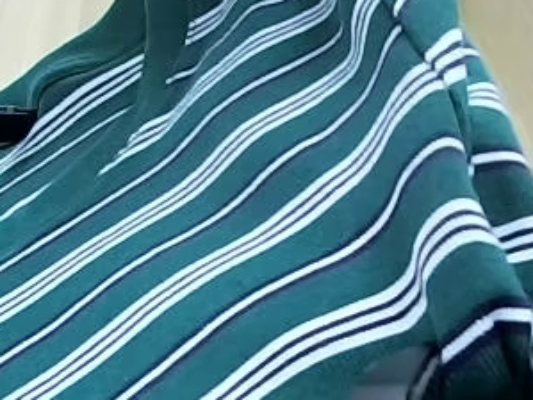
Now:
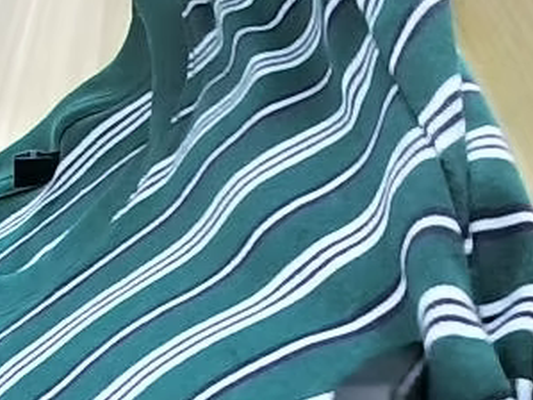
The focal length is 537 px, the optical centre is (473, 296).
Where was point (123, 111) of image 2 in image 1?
[111, 72]
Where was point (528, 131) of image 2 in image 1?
out of view
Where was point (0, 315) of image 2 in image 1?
out of view
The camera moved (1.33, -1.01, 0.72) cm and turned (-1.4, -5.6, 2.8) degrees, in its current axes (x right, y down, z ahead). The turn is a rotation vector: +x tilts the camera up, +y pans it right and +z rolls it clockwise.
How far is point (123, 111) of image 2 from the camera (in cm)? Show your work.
Same point in image 1: (111, 72)
Lens distortion: small
Without the rotation = (111, 72) rotated by (1.4, 5.6, -2.8) degrees = (170, 86)
Disparity in x = 170 - 123 = 47 px
Pixels from centre = 170 - 473 = -303 px
Depth = (focal length * move right - pixels from centre * move ahead) / disparity = (537 * 1.33 - (-303) * 0.72) / 47 = (714.21 - (-218.16)) / 47 = 932.37 / 47 = 19.8 cm
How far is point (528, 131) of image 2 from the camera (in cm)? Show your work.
Same point in image 1: out of view, so can't triangulate
Depth by eye: about 11.8 cm
